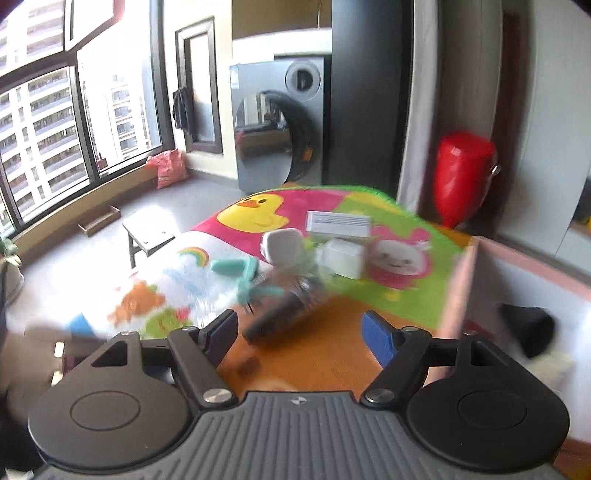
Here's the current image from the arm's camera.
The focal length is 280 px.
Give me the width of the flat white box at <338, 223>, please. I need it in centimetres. 2.8 centimetres
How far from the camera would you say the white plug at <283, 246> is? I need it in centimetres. 30.5 centimetres
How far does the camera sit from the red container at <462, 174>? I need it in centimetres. 91.1 centimetres
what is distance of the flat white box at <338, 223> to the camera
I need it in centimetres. 29.2 centimetres
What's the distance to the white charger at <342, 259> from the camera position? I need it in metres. 0.293 metres
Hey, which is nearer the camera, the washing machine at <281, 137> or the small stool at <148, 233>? the small stool
